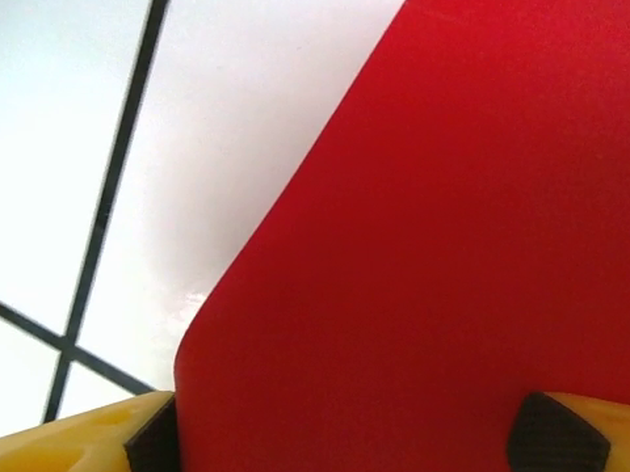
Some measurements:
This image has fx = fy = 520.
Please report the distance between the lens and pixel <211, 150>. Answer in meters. The distance from the camera to pixel <211, 150> is 0.102 m.
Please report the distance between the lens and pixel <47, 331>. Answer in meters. Pixel <47, 331> appears at a camera distance of 0.123 m.
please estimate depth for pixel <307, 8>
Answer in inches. The range from the camera to pixel <307, 8> is 3.6 in.
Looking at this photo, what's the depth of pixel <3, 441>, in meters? The range from the camera to pixel <3, 441> is 0.077 m.
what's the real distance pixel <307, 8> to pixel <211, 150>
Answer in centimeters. Measured point to point, pixel <307, 8> and pixel <211, 150> are 3.2 cm apart.
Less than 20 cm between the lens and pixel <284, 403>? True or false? true
